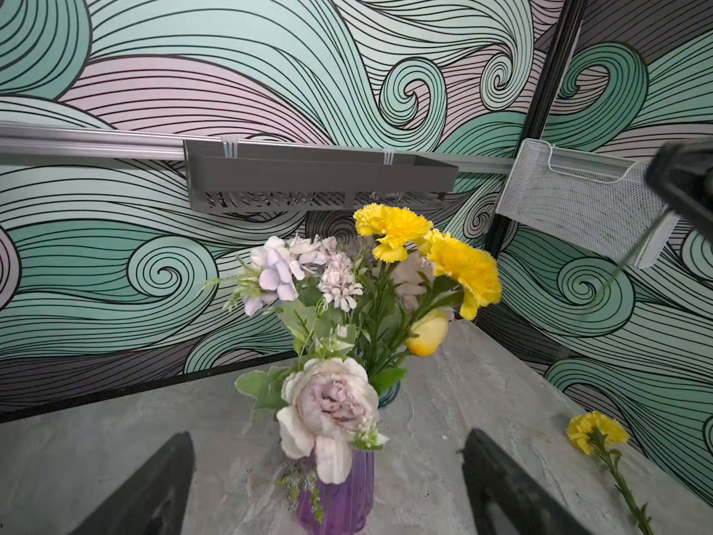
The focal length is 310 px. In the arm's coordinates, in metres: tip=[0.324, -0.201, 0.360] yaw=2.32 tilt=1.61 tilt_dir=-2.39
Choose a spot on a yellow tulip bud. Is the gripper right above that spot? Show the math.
Yellow tulip bud: at (428, 335)
Going straight down, the gripper lands: below the picture
Offset right in the picture ≈ 0.101 m
Offset up in the picture ≈ 0.166 m
Picture right, in the arm's axes = (cos(yaw), sin(yaw)) = (cos(2.32), sin(2.32)) = (-0.681, 0.732)
Picture up, in the arm's axes = (-sin(yaw), cos(yaw)) = (-0.732, -0.681)
Move = offset right * picture right + offset up * picture up = 0.101 * (-0.681, 0.732) + 0.166 * (-0.732, -0.681) = (-0.190, -0.039) m
Goal = tip + move = (0.324, -0.201) + (-0.190, -0.039) = (0.134, -0.240) m
Length of the move = sqrt((-0.190)^2 + (-0.039)^2) = 0.194 m
Lined up (within 0.02 m)? 0.194 >= 0.02, so no
